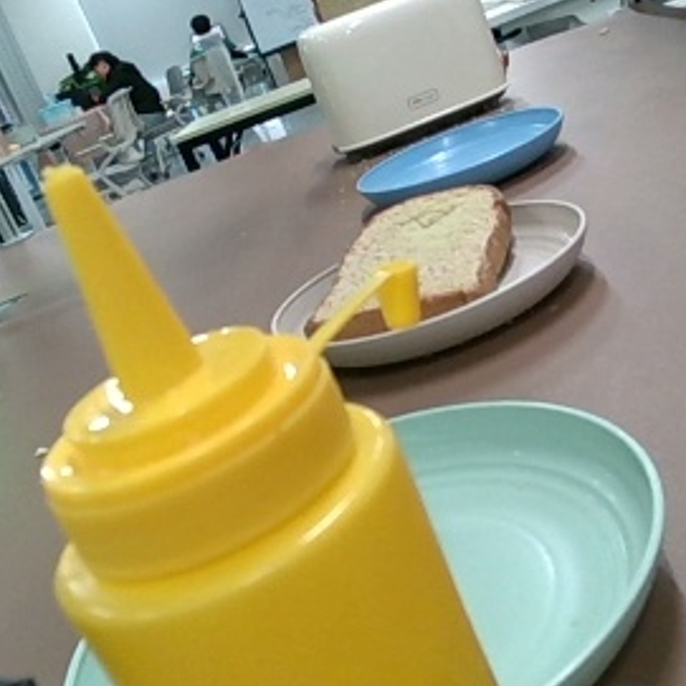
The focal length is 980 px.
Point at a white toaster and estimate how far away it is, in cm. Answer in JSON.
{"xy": [401, 67], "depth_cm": 115.8}
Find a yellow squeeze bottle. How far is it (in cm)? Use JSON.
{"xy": [254, 580], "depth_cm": 10.8}
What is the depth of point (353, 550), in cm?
11.3
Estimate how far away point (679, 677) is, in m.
0.256
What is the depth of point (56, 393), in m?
0.723
